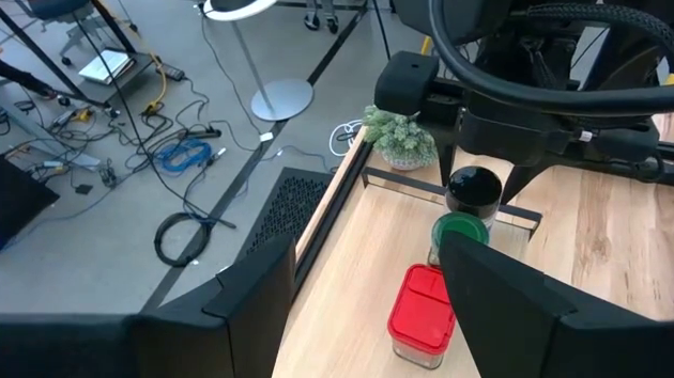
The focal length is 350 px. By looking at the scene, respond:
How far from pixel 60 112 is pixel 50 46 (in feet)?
2.710

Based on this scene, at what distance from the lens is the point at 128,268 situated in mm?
1630

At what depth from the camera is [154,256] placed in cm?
164.0

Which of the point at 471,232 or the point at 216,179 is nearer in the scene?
the point at 471,232

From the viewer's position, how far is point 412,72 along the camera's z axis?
258 mm

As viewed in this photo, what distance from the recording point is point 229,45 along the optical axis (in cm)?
265.4

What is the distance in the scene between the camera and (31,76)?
245.0 centimetres

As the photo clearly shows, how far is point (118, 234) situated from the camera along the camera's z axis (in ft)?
5.764

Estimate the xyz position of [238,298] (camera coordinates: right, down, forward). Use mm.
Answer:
(-19, 21, 66)

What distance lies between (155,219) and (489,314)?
77.06 inches

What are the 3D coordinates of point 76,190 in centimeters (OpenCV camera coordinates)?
(-150.9, 0.9, 199.1)

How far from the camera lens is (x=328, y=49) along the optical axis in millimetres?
2403

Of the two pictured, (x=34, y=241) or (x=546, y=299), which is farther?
(x=34, y=241)

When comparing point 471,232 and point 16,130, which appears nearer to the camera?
point 471,232

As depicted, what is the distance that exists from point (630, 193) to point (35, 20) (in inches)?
158.24

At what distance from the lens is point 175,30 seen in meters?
2.928

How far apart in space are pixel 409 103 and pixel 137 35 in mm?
3221

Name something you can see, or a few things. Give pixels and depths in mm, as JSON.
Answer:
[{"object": "red square tin", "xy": [424, 312], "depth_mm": 270}]
